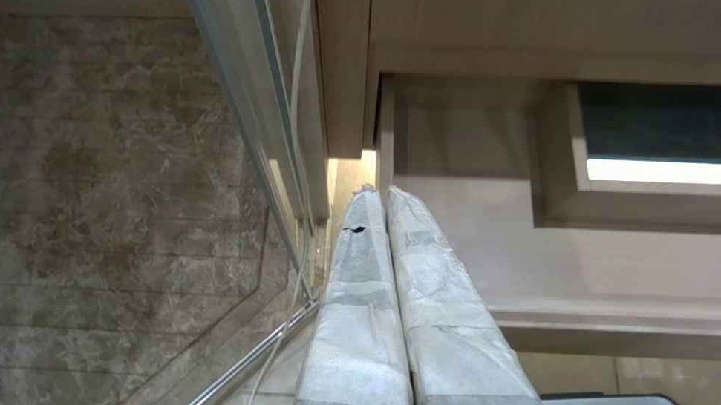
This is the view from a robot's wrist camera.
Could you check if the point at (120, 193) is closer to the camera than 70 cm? yes
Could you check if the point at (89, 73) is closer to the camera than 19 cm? no
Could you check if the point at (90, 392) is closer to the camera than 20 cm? no
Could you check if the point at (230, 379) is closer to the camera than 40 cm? yes
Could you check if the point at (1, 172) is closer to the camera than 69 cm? yes
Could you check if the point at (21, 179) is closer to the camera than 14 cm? no
